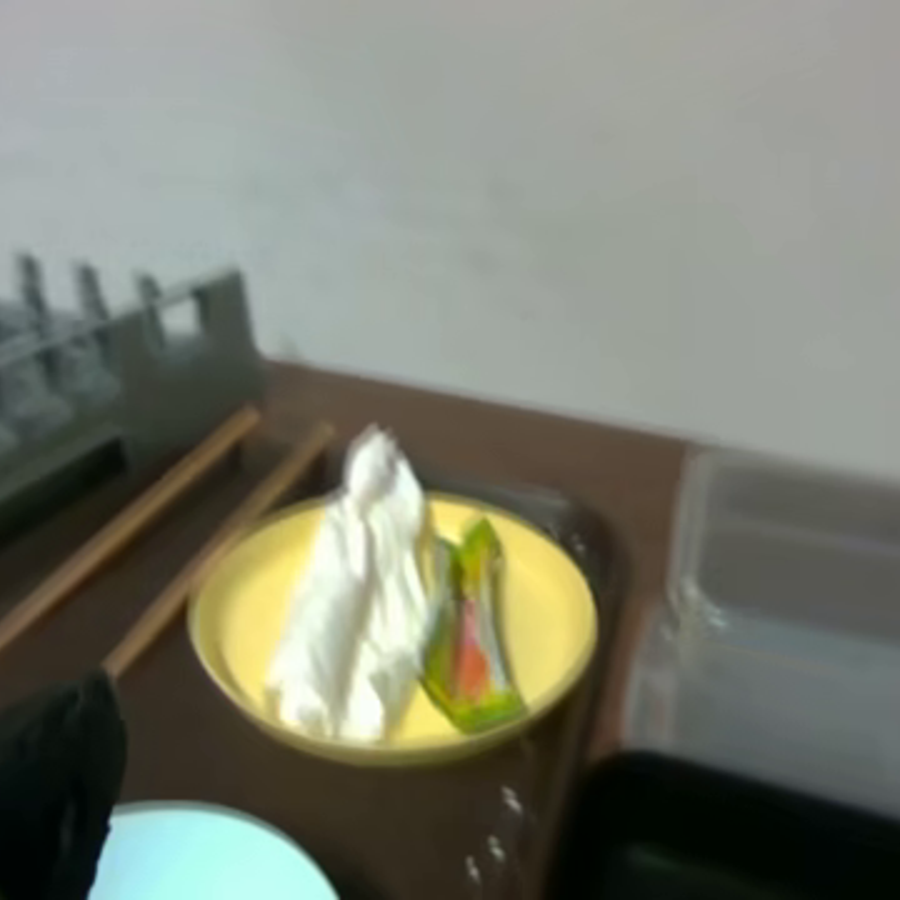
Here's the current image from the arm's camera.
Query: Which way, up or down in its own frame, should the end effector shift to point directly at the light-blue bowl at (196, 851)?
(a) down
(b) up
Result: (a)
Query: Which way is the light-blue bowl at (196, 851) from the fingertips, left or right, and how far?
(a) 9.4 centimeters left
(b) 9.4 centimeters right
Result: (a)
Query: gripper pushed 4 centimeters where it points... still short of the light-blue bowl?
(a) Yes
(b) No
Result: (a)
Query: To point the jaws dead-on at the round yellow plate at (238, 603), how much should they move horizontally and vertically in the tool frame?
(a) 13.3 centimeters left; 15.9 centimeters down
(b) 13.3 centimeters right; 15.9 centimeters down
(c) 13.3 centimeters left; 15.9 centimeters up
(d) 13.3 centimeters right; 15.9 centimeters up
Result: (a)
